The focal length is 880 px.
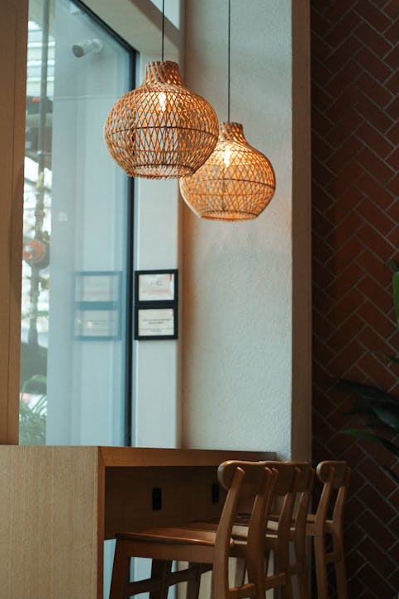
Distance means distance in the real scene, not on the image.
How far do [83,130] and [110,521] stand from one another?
6.27 feet

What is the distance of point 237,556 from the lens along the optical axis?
2.82m

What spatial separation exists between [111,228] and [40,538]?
2.18 m

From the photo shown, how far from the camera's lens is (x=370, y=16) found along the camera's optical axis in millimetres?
5072

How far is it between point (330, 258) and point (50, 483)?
110 inches

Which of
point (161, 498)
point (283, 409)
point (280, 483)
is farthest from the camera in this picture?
point (283, 409)

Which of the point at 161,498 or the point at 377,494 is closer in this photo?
the point at 161,498

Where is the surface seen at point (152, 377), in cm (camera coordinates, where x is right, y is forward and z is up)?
(-25, 460, -41)

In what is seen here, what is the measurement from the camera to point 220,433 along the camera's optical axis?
453cm

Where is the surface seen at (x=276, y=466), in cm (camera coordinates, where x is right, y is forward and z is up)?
(25, 291, -55)

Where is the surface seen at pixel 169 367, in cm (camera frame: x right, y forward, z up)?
(-15, 459, -35)

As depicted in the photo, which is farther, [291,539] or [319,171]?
[319,171]

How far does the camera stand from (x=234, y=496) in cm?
261

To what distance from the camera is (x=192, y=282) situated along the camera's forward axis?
4695mm

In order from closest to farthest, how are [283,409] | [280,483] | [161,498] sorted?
[280,483]
[161,498]
[283,409]

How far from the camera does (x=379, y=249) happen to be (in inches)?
192

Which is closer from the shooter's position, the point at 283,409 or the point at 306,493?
the point at 306,493

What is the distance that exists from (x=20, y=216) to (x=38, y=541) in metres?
1.21

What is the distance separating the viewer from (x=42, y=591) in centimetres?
254

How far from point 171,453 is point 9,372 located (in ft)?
2.09

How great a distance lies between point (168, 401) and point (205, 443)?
0.29 meters

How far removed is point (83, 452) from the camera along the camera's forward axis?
2524mm

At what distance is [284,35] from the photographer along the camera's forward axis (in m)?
4.67
